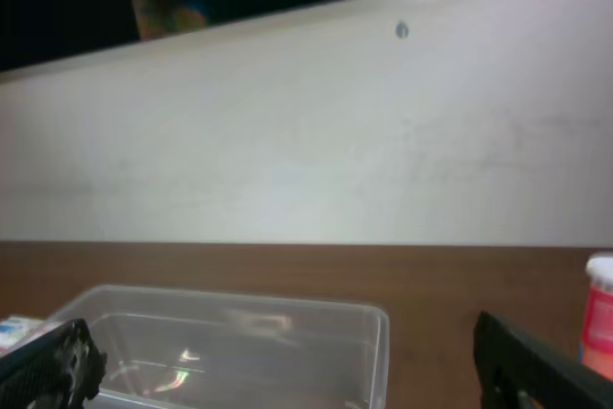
Centering the tool tip on the white cap calls for a sideways translation of 24 centimeters right.
In the gripper's forward direction, the gap from the tips to the white cap measures 14 centimeters.
